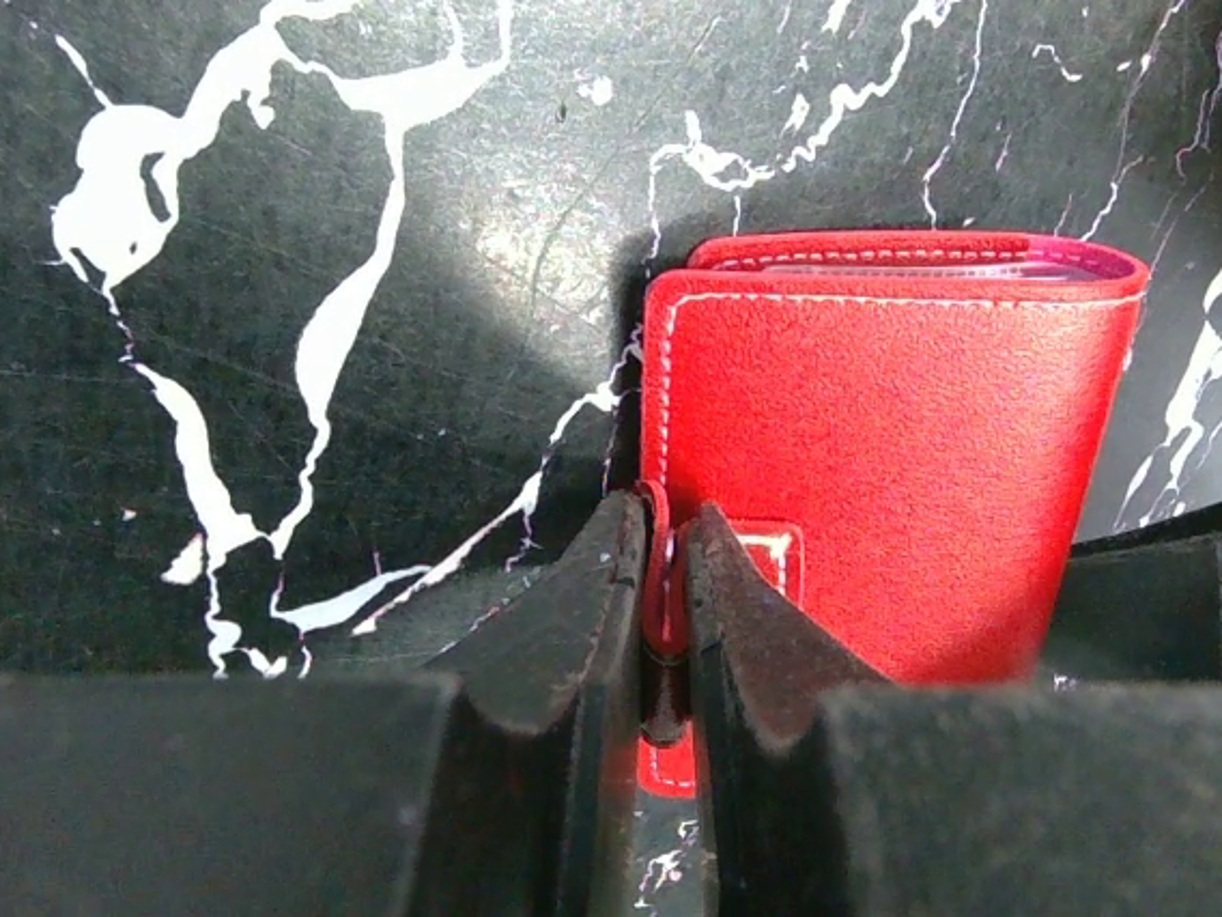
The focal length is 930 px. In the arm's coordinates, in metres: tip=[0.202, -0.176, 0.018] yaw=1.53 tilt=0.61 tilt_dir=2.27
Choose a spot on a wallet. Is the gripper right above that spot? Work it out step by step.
Wallet: pixel (885, 367)
Where the gripper would land: (641, 497)
Offset right in the picture ≈ 0.029 m
Offset up in the picture ≈ 0.028 m
Picture right, in the arm's axes = (cos(yaw), sin(yaw)) = (cos(1.53), sin(1.53)) = (0.041, 0.999)
Picture up, in the arm's axes = (-sin(yaw), cos(yaw)) = (-0.999, 0.041)
Move = offset right · picture right + offset up · picture up = 0.029 · (0.041, 0.999) + 0.028 · (-0.999, 0.041) = (-0.027, 0.030) m
New position = tip + move = (0.202, -0.176) + (-0.027, 0.030) = (0.175, -0.146) m
Distance to move = √((-0.027)² + 0.030²) = 0.040 m
Lined up (within 0.02 m)? 0.040 ≥ 0.02, so no
